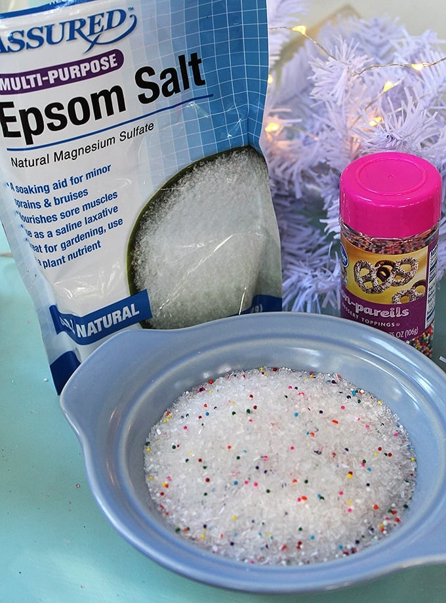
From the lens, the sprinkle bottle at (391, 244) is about 56.6 centimeters away.
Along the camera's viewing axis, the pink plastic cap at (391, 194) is 55.8 centimeters out.
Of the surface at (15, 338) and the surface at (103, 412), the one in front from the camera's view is the surface at (103, 412).
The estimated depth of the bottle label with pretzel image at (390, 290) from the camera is 58.1 centimeters.
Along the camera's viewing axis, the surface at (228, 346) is 59.6 centimeters out.
